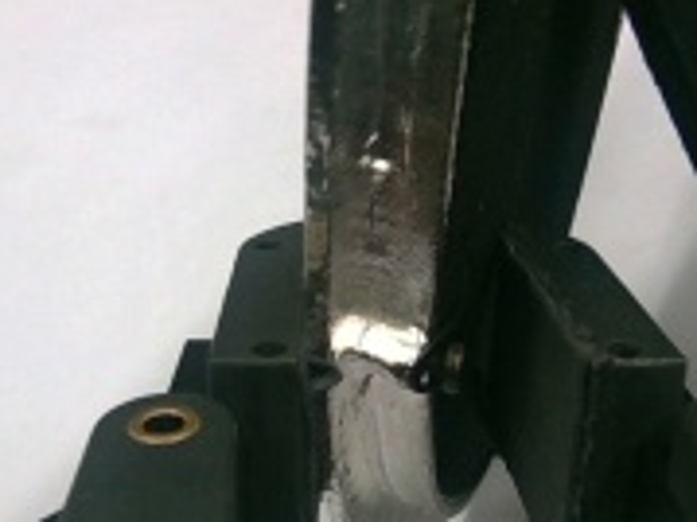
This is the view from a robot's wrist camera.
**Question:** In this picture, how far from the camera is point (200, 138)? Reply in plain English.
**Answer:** Looking through the camera, point (200, 138) is about 11.0 inches away.

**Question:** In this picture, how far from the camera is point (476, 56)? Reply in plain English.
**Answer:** Looking through the camera, point (476, 56) is about 3.3 inches away.

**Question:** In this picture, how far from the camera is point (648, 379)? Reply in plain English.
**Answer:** Looking through the camera, point (648, 379) is about 3.0 inches away.

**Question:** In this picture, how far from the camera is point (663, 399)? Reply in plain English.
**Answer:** Looking through the camera, point (663, 399) is about 3.1 inches away.

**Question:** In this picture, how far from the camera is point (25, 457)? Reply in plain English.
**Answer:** Looking through the camera, point (25, 457) is about 7.2 inches away.

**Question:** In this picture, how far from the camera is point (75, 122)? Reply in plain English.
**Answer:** Looking through the camera, point (75, 122) is about 11.3 inches away.

